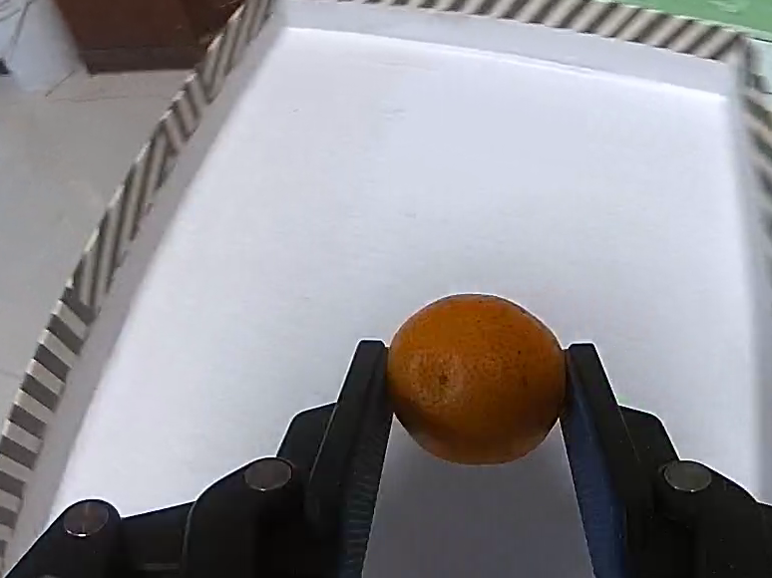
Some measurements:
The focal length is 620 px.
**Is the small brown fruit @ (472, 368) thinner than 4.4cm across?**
Yes.

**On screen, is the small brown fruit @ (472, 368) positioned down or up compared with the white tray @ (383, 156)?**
Down.

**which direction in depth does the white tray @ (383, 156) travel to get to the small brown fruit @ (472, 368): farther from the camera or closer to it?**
Closer.

